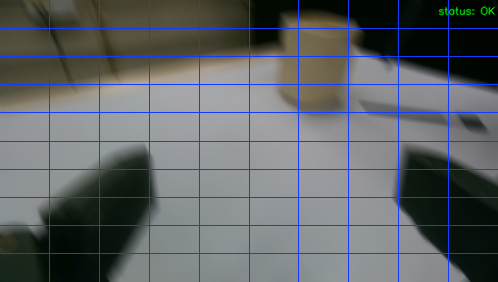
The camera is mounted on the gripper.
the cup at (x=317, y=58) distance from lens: 32.2 cm
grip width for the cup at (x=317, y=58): 9.7 cm
